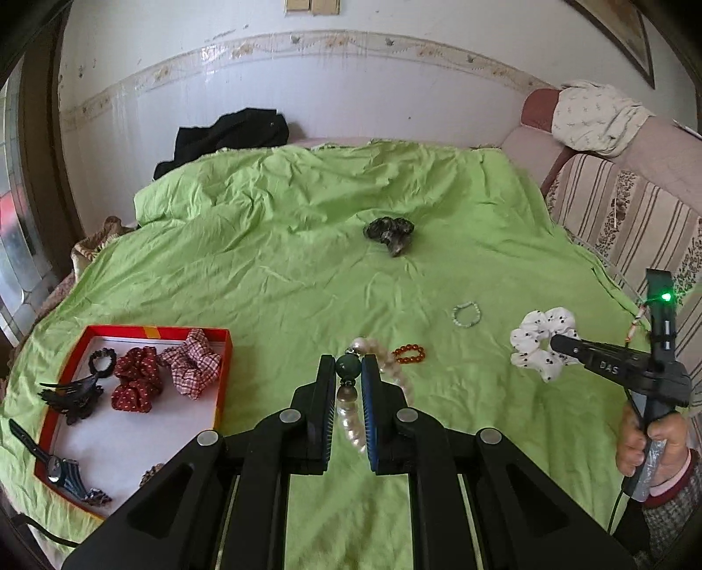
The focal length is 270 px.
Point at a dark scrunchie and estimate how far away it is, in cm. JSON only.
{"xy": [391, 229], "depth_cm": 51.1}
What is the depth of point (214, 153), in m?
0.569
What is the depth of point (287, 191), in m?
0.563
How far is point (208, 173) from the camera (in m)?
0.550
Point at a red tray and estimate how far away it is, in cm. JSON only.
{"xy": [221, 377], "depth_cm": 26.6}
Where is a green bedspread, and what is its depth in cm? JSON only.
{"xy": [307, 281], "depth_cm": 44.9}
